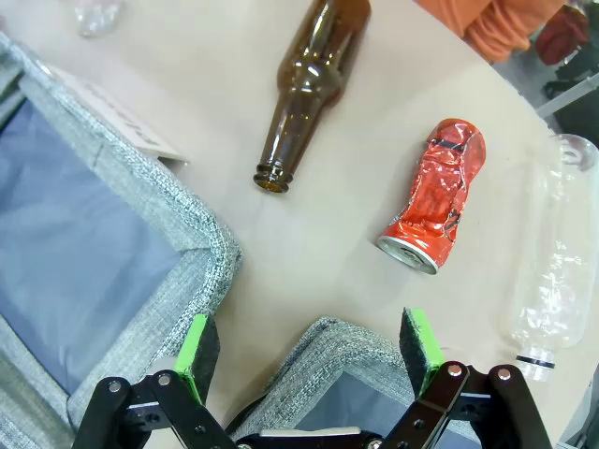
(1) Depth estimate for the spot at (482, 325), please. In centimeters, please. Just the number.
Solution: 27.3
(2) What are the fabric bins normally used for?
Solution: They are normally used for storing or sorting things.
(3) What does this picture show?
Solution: A robot-style gripper hovers over a pale table holding drink containers and fabric-lined bins.
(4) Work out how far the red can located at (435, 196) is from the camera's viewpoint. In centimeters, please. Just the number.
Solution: 23.9
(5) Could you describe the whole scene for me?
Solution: A pale tabletop holds a brown glass bottle, a crushed red can and a clear plastic bottle lying on its side. Two grey fabric bins sit at the left and bottom, and a black gripper with green-edged fingertips reaches in from the bottom. Some orange fabric is visible at the top right, beyond the table's edge.
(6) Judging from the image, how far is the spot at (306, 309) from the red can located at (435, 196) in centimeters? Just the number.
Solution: 12.9
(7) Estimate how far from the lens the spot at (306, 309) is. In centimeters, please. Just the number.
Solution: 25.3
